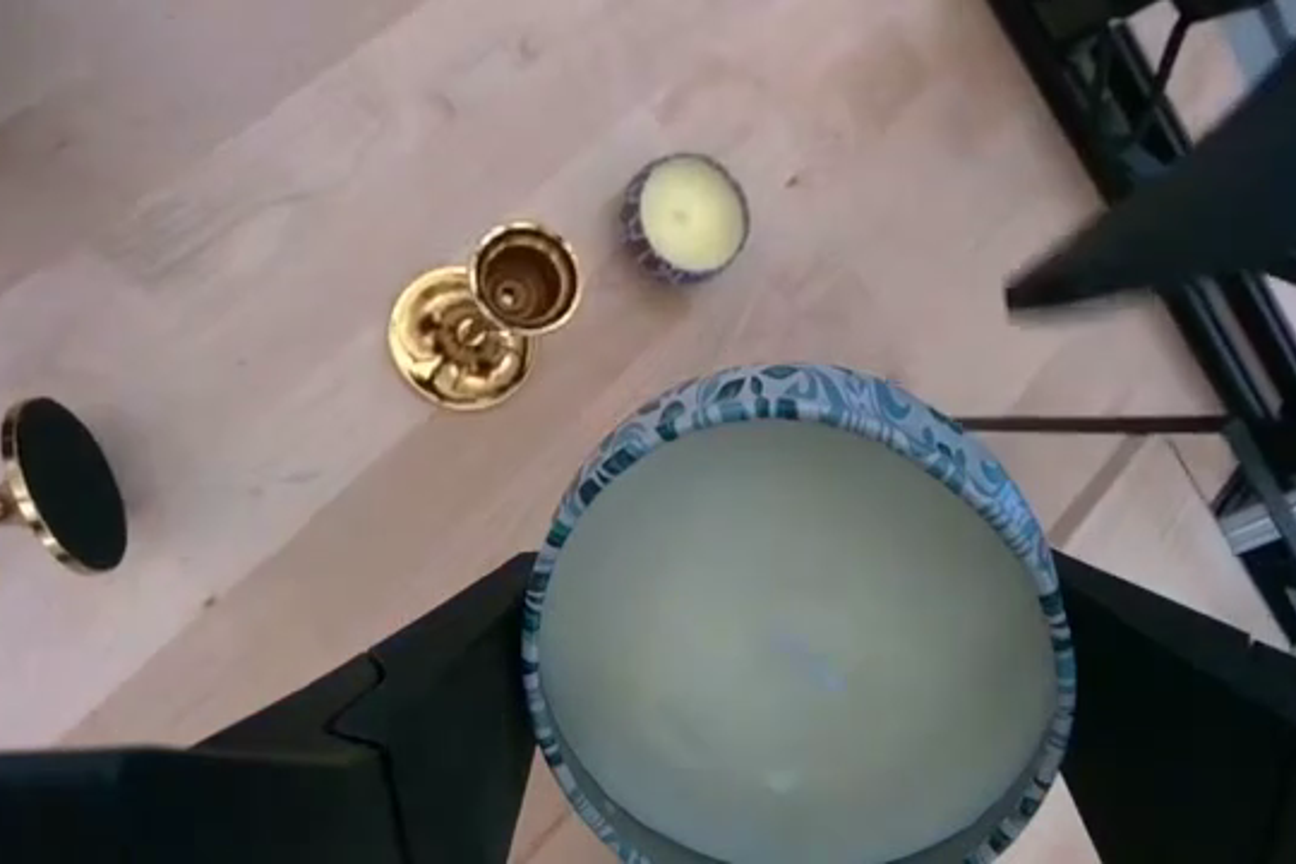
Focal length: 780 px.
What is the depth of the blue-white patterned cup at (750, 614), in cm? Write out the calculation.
Physical size ≈ 5.8 cm
Opposite edges: (526, 614), (1064, 614)
Size in the image = 1064 − 526 = 538 px
Depth = focal length × physical size ÷ size in the image = 780 × 5.8 ÷ 538 = 8.4 cm
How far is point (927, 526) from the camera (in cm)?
8.3
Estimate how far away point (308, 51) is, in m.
0.338
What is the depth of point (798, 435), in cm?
8.1
